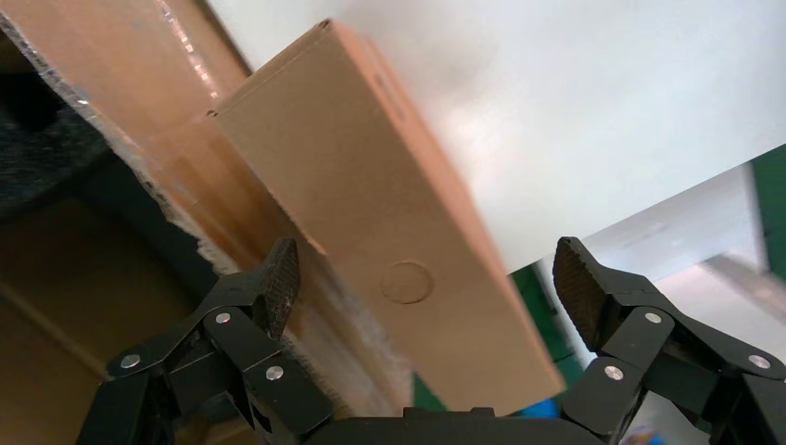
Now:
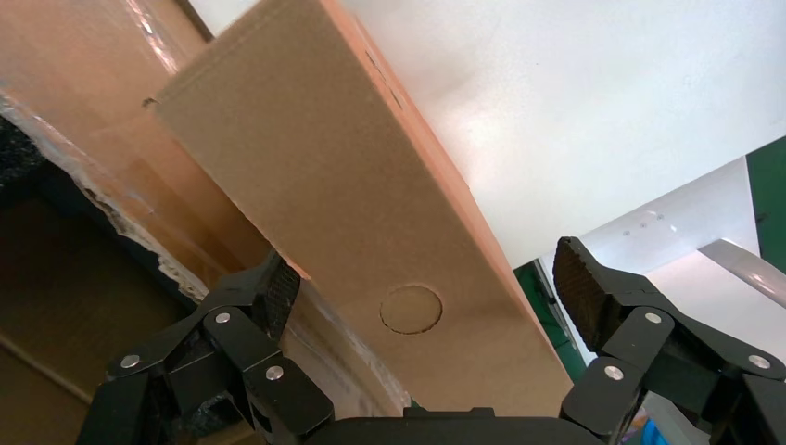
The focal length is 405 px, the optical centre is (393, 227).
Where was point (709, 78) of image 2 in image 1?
[698, 96]
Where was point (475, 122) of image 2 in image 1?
[479, 134]
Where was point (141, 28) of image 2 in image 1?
[183, 48]
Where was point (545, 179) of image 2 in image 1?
[544, 187]
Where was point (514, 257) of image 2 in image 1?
[515, 261]
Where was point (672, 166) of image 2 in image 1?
[665, 177]
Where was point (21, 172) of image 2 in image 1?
[73, 172]
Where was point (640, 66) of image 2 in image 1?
[633, 84]
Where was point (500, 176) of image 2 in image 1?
[502, 184]
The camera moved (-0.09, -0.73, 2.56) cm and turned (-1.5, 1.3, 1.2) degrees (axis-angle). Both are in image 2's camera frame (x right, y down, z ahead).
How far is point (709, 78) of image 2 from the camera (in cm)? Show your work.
Same point in image 1: (698, 96)
Lens distortion: small
Corrected for the turn = (698, 96) rotated by (1.5, -1.3, -1.2) degrees = (684, 80)
Disparity in x = 684 - 709 = -25 px
Pixels from centre = 684 - 393 = 291 px
Depth = (focal length · move right - pixels from centre · move ahead) / disparity = (405 · (-0.09) - 291 · 2.56) / (-25) = (-36.45 - 744.96) / (-25) = -781.41 / (-25) = 31.3 cm
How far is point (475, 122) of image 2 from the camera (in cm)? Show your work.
Same point in image 1: (479, 134)
Lens distortion: small
Corrected for the turn = (479, 134) rotated by (1.5, -1.3, -1.2) degrees = (468, 122)
Disparity in x = 468 - 475 = -7 px, too small to triangulate
Depth by eye ≈ 31.4 cm
